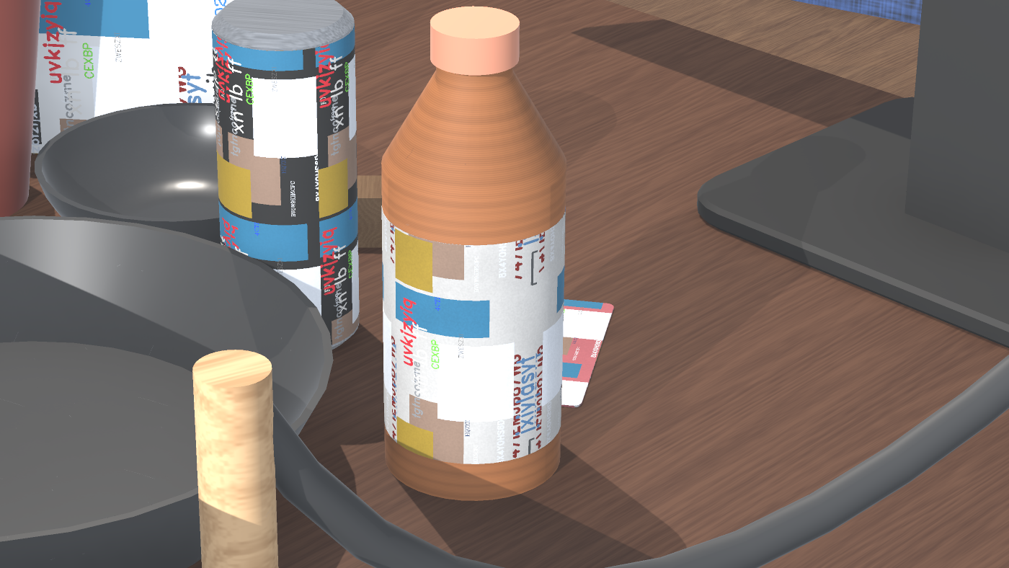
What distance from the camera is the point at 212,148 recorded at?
118.9 cm

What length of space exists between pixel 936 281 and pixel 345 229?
24.2 centimetres

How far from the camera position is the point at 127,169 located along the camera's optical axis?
1.179 metres

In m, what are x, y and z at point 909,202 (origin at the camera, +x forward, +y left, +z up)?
(1.152, -0.171, 0.034)

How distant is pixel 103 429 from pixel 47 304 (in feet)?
0.269

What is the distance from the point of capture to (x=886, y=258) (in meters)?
1.117

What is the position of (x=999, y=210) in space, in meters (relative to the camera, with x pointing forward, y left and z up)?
(1.119, -0.203, 0.030)

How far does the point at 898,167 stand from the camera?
1198 mm

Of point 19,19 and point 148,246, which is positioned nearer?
point 148,246

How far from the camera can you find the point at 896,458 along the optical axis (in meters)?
0.604

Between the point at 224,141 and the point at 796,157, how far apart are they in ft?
0.974

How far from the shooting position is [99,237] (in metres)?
1.058

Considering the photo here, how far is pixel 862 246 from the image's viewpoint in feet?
3.696

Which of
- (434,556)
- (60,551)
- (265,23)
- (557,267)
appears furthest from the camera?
(265,23)

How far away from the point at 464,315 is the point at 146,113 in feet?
0.999

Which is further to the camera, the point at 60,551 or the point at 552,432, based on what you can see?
the point at 552,432

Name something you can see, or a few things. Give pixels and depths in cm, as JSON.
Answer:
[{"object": "bottle", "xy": [473, 272], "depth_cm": 92.2}]

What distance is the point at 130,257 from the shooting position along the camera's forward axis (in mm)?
1055
